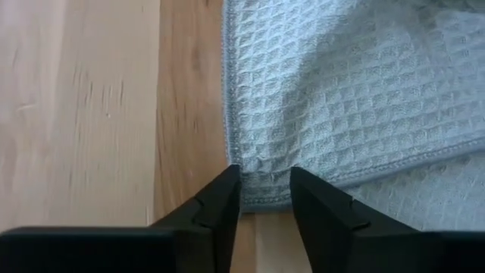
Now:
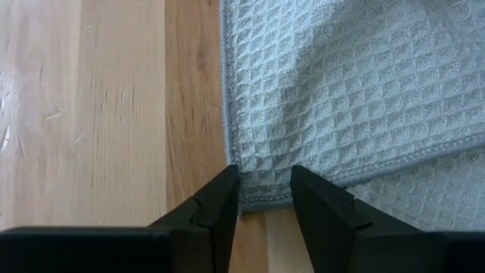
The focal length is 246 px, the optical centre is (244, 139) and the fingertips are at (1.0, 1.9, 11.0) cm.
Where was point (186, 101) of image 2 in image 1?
[178, 100]
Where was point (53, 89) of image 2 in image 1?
[29, 77]
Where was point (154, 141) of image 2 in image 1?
[143, 139]
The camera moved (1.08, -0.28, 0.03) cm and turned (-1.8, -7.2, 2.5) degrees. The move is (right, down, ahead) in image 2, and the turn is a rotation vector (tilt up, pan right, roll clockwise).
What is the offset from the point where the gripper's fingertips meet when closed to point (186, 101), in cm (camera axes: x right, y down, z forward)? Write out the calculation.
Match in image 1: (178, 100)
Lens distortion: small
Corrected for the turn = (178, 100) rotated by (1.8, 7.2, -2.5) degrees = (208, 95)
Disparity in x = 208 - 186 = 22 px
Pixels from centre = 208 - 244 = -36 px
Depth = (focal length · move right - pixels from centre · move ahead) / disparity = (246 · 1.08 - (-36) · 0.03) / 22 = (265.68 - (-1.08)) / 22 = 266.76 / 22 = 12.1 cm
Right of the camera = (x - centre x) · depth / focal length = (186 - 244) · 12.1 / 246 = -2.9 cm
Down from the camera = (y - centre y) · depth / focal length = (101 - 139) · 12.1 / 246 = -1.9 cm
Offset = (right, down, depth) - fingertips = (-2.9, -1.9, 12.1) - (1.0, 1.9, 11.0) = (-3.9, -3.8, 1.1) cm
Between the fingers? no
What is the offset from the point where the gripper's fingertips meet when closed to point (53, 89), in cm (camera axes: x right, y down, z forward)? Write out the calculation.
Match in image 1: (29, 77)
Lens distortion: small
Corrected for the turn = (29, 77) rotated by (1.8, 7.2, -2.5) degrees = (75, 83)
Disparity in x = 75 - 53 = 22 px
Pixels from centre = 75 - 244 = -169 px
Depth = (focal length · move right - pixels from centre · move ahead) / disparity = (246 · 1.08 - (-169) · 0.03) / 22 = (265.68 - (-5.07)) / 22 = 270.75 / 22 = 12.3 cm
Right of the camera = (x - centre x) · depth / focal length = (53 - 244) · 12.3 / 246 = -9.6 cm
Down from the camera = (y - centre y) · depth / focal length = (89 - 139) · 12.3 / 246 = -2.5 cm
Offset = (right, down, depth) - fingertips = (-9.6, -2.5, 12.3) - (1.0, 1.9, 11.0) = (-10.6, -4.4, 1.3) cm
Between the fingers? no
